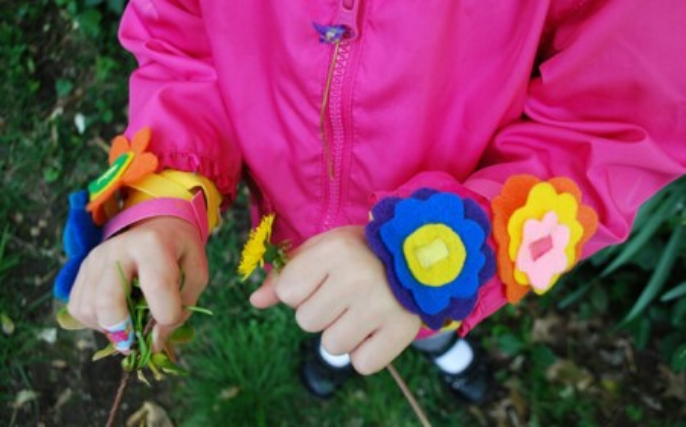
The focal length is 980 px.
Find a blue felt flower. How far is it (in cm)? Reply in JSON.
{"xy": [433, 252], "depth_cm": 54.1}
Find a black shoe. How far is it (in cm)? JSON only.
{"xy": [468, 377], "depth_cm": 97.6}
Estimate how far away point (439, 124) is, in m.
0.646
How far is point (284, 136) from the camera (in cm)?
67.6
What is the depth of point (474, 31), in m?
0.589
